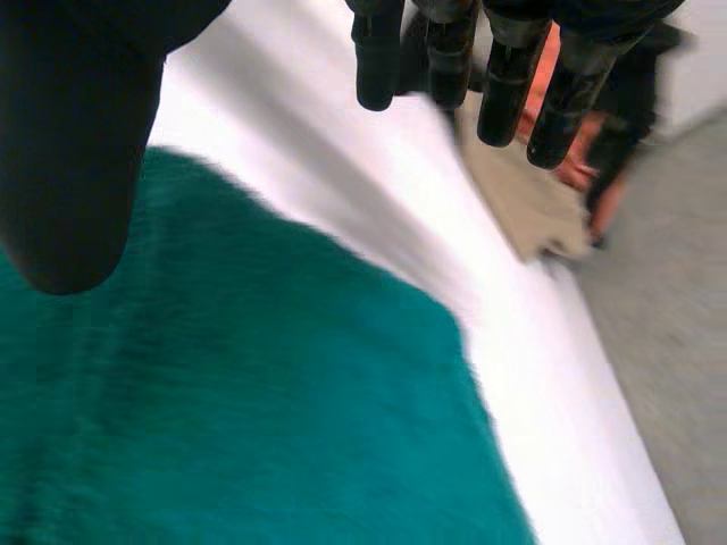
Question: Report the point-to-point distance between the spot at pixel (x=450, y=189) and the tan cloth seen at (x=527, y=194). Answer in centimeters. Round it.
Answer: 15

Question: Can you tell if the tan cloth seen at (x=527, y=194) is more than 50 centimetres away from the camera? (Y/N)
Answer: Y

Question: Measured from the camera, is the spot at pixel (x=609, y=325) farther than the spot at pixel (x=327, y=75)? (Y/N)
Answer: Y

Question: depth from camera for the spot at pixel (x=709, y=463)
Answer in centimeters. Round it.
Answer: 58

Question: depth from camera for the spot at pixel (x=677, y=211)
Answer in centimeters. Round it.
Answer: 76

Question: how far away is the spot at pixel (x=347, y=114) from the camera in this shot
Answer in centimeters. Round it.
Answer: 41

